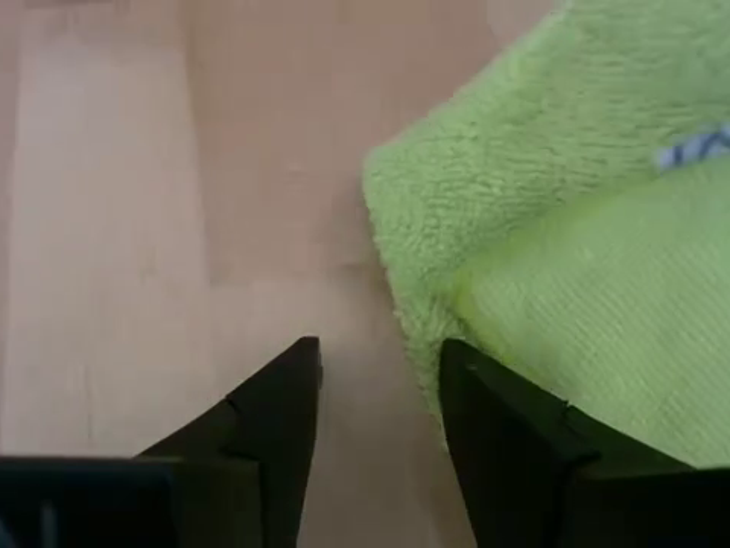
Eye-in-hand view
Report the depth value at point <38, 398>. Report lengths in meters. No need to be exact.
Approximately 0.10 m.
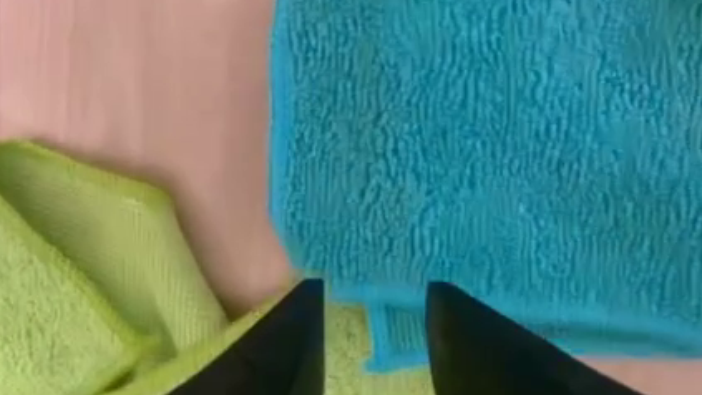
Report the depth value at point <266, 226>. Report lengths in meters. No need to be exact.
Approximately 0.15 m.
